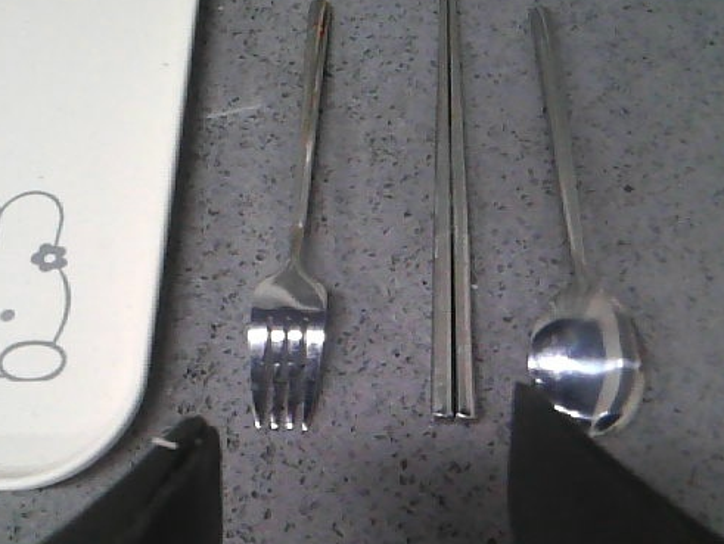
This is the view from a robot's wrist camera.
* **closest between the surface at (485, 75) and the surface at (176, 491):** the surface at (176, 491)
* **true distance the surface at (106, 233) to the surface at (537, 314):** 151 mm
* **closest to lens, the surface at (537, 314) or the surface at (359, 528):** the surface at (359, 528)
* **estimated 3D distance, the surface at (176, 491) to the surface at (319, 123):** 209 mm
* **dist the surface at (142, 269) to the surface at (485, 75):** 155 mm
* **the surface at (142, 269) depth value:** 247 mm
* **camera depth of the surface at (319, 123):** 281 mm
